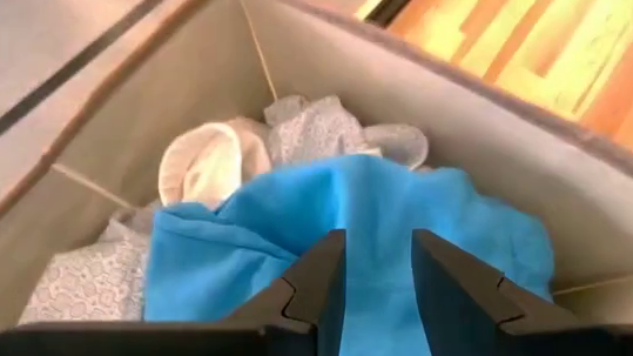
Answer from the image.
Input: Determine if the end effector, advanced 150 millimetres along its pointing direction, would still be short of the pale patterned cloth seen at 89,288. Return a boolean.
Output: False
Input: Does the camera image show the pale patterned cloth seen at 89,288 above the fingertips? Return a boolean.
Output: False.
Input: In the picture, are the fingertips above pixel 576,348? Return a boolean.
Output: True.
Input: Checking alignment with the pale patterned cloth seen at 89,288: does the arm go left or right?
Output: Left.
